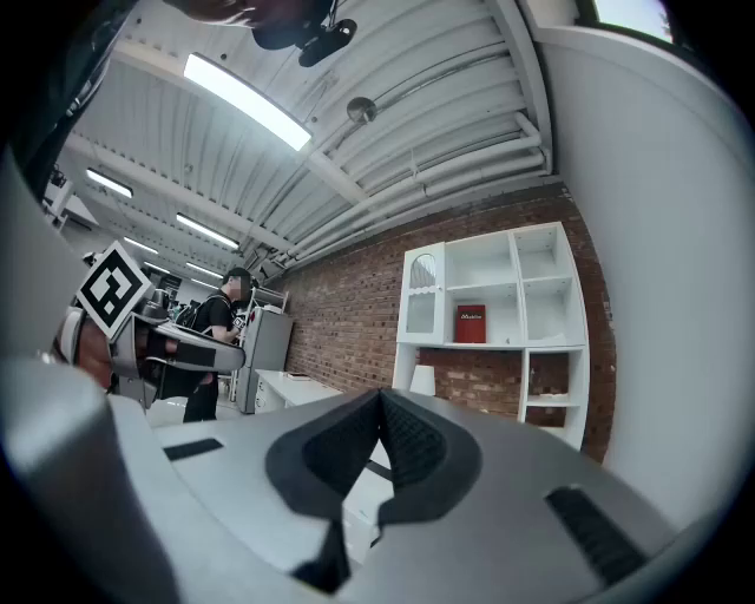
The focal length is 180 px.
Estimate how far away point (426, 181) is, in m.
1.27
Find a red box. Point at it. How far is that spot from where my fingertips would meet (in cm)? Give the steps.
Where the fingertips would meet: pixel (370, 384), depth ~ 10.7 cm
Red box: pixel (470, 317), depth ~ 102.4 cm
Forward = object depth - fingertip depth = 102.4 - 10.7 = 91.7 cm
Right of the fingertips ~ 54.9 cm
Down from the fingertips ~ 5.3 cm
Total distance = sqrt(forward**2 + right**2 + down**2) = sqrt(91.7**2 + 54.9**2 + 5.3**2) = 107.0 cm
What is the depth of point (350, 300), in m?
2.00
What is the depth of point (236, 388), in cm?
215.3
